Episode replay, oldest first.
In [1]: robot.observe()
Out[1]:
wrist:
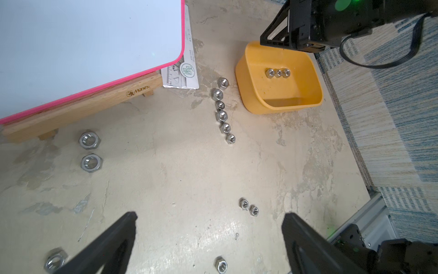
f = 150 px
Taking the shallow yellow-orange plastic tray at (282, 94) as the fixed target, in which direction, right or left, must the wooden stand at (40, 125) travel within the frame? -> right
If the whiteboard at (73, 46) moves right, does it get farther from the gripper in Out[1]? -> no
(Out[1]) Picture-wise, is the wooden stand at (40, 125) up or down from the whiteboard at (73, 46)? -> down
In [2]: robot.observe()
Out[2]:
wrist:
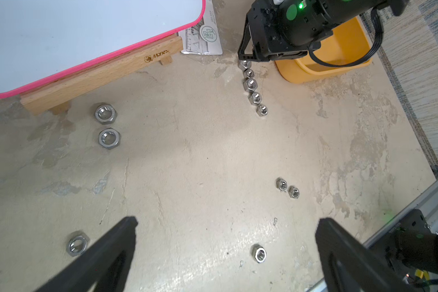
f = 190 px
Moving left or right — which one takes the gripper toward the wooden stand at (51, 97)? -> left
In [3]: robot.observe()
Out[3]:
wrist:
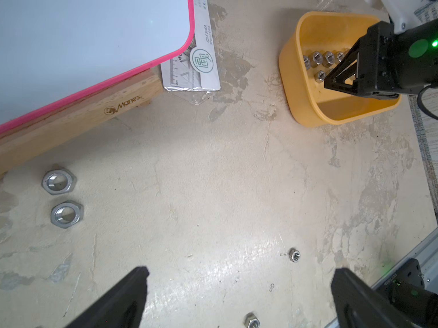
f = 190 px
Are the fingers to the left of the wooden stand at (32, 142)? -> no
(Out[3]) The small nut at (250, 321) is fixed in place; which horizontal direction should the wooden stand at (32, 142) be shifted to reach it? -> right
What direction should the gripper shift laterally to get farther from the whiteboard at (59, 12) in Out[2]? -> right
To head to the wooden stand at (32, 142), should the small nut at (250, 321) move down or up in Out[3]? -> up
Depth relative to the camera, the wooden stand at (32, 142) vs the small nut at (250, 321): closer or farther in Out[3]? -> closer
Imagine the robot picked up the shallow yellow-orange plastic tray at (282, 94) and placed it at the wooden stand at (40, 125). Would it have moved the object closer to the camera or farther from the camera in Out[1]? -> closer
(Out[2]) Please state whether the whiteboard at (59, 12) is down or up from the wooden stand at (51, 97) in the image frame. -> up
